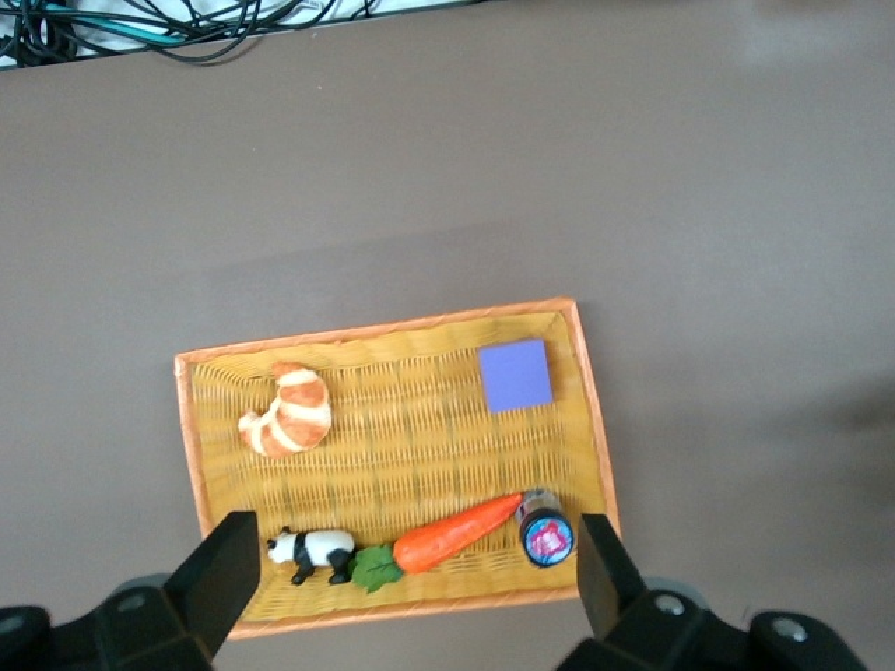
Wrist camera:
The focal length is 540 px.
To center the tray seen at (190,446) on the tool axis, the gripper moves 9.6 inches left and 2.8 inches down.
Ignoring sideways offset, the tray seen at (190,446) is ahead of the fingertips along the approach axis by 13.9 inches.
